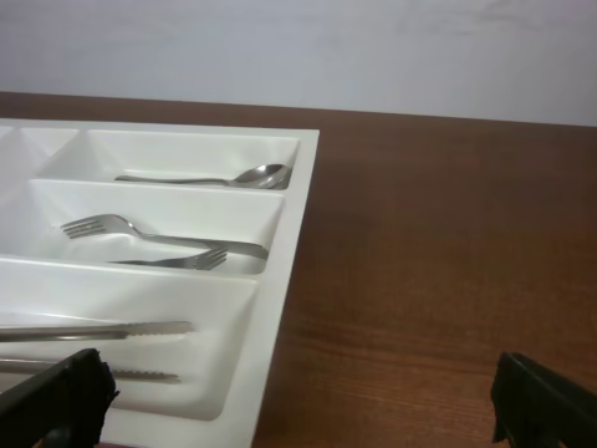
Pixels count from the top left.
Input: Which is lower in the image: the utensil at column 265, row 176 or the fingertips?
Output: the fingertips
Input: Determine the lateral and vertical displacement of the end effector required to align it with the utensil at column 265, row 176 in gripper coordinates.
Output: left 4.0 cm, then down 7.0 cm
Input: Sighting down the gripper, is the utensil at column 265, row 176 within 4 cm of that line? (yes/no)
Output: no
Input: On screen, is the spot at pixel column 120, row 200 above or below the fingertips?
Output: above
